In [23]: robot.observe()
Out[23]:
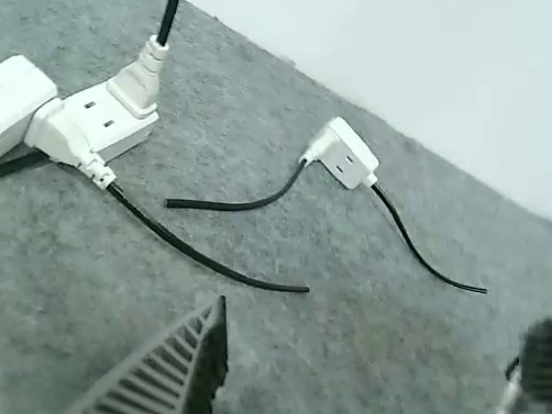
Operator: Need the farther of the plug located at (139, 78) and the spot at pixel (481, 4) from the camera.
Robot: spot at pixel (481, 4)
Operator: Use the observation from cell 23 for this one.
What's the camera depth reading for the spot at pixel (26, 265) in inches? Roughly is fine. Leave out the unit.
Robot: 7
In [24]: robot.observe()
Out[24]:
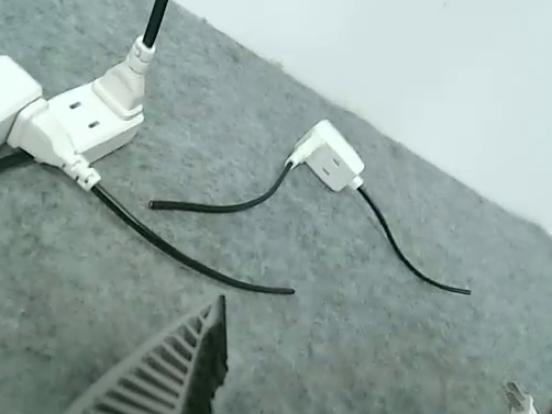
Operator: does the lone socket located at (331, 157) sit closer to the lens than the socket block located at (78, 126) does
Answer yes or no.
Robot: no
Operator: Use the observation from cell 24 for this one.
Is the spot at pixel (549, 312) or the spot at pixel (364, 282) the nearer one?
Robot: spot at pixel (364, 282)
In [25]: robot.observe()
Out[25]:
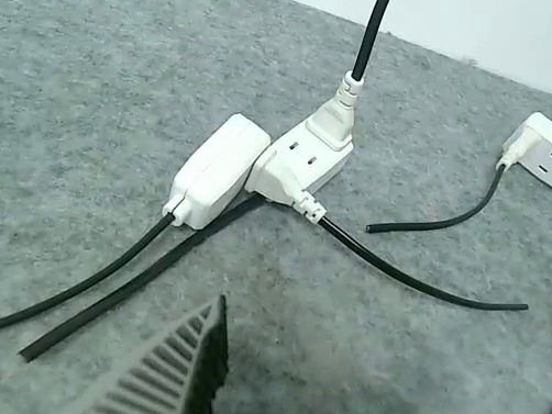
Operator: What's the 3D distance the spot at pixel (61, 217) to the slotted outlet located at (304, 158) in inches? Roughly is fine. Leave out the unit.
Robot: 4
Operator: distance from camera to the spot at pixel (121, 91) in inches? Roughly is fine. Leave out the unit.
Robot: 11
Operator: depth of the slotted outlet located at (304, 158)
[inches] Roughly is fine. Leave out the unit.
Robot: 10
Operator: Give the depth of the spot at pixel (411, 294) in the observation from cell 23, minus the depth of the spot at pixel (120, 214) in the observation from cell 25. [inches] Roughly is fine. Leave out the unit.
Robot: 5
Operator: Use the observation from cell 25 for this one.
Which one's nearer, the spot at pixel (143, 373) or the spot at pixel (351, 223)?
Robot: spot at pixel (143, 373)
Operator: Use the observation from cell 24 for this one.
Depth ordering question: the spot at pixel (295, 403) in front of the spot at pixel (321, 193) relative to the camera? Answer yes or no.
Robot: yes
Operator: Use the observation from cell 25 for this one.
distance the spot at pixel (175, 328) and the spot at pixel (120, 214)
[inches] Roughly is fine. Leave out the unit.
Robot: 5
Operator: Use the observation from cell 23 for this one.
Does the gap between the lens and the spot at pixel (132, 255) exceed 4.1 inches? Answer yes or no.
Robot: yes
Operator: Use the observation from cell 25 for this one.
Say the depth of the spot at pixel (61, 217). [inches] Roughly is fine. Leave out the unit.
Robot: 8
